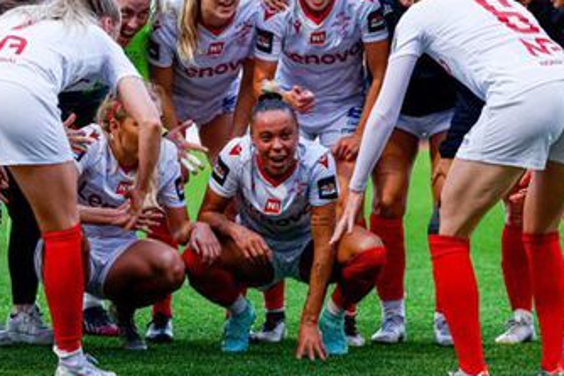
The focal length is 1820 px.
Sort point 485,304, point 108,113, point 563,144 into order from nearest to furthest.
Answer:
point 563,144, point 108,113, point 485,304

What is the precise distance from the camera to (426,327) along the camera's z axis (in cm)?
956

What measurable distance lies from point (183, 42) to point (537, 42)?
2385mm

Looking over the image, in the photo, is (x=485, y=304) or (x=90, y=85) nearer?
(x=90, y=85)

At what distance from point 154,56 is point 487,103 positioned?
266 cm

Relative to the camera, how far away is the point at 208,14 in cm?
880

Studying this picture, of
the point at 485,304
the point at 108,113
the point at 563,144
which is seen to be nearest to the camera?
the point at 563,144

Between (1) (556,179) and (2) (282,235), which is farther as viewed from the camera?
(2) (282,235)

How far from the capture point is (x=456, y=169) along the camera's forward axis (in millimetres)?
6981

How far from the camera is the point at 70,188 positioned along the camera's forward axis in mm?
7049

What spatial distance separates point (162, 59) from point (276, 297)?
1323 millimetres

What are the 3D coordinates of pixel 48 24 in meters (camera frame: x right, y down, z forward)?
(-0.92, -0.64, 7.10)

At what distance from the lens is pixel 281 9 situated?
8.82m

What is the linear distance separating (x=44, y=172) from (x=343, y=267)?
180 centimetres

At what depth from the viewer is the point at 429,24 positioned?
7.02 metres

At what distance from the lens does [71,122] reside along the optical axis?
8.31 m

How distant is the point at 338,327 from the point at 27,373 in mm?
1544

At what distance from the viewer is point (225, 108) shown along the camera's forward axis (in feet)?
31.4

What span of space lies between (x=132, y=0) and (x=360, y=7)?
3.63ft

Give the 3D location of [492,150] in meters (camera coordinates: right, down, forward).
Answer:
(0.79, -0.14, 6.85)

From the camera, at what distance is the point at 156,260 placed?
8131 mm

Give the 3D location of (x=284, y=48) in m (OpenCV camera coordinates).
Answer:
(0.01, -0.69, 8.96)
